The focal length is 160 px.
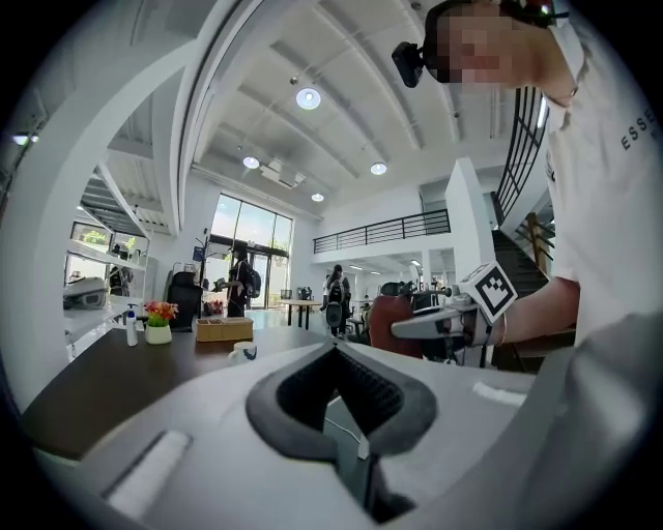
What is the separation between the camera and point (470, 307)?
167 millimetres

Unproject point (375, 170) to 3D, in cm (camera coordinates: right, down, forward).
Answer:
(157.9, -344.1, 510.8)

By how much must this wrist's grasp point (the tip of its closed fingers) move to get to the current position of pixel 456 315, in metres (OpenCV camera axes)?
(0.166, 0.018, 0.070)

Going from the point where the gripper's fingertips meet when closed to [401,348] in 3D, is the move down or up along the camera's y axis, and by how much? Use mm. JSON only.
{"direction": "down", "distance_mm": 72}

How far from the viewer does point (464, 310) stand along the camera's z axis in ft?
0.561

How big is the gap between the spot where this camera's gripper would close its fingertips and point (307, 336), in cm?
95.9

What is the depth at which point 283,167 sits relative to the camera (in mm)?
5693

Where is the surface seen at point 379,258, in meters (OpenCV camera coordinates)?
(1.820, -0.228, 5.859)

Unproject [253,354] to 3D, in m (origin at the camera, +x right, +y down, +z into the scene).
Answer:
(-0.279, 0.320, 0.474)

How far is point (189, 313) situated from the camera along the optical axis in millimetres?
1279

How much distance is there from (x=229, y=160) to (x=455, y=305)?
27.129 ft

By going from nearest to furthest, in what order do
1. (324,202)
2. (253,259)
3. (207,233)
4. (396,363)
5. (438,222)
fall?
(396,363) → (438,222) → (207,233) → (253,259) → (324,202)

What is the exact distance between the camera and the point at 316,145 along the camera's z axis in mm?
4886

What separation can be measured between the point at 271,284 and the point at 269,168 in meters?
5.060

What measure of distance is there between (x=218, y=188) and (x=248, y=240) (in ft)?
8.782

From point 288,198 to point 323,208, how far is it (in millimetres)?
1962

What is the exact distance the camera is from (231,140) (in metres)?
4.477

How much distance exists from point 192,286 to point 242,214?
6.054 m

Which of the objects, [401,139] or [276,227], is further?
[276,227]

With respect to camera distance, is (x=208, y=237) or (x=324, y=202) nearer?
(x=208, y=237)

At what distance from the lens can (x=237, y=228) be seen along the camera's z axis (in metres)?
6.206

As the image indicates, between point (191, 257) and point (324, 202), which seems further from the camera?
point (324, 202)

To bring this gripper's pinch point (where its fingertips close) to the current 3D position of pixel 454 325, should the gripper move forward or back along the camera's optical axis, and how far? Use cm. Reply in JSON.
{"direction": "forward", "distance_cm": 7.0}

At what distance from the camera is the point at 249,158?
472.0cm

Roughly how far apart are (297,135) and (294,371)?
6.709 metres

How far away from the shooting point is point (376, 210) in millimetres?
5962

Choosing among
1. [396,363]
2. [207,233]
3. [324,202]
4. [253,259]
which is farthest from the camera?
[324,202]
